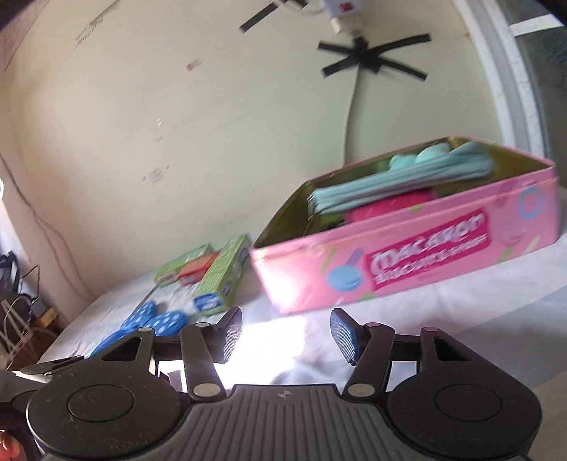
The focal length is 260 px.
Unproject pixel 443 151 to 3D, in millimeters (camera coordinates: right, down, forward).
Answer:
(227, -142, 315)

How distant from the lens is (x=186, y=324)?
0.306m

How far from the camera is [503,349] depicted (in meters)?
0.108

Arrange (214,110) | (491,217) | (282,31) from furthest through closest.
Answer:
1. (214,110)
2. (282,31)
3. (491,217)

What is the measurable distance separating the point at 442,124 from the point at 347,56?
0.216 metres

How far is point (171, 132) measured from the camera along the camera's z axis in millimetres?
477

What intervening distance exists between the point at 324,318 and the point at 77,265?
90.2cm

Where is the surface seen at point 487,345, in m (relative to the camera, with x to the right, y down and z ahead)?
(0.122, 0.059, 0.118)

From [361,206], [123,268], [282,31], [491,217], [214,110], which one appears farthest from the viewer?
[123,268]

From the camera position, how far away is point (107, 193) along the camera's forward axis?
1.843 ft

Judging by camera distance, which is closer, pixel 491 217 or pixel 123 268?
pixel 491 217

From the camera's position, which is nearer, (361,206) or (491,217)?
(491,217)

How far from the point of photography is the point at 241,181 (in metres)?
0.508

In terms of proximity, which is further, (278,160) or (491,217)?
(278,160)

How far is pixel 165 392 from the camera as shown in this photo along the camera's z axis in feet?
0.170

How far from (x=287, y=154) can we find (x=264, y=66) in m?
0.180

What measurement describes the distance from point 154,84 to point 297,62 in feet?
0.999

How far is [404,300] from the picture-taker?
0.192m

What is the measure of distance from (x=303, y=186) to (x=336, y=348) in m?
0.330

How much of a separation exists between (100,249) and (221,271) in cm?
57.1

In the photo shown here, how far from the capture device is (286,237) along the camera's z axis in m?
0.327

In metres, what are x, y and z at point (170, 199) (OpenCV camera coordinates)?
(-0.263, -0.111, 0.548)

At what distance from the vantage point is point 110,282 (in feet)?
2.309
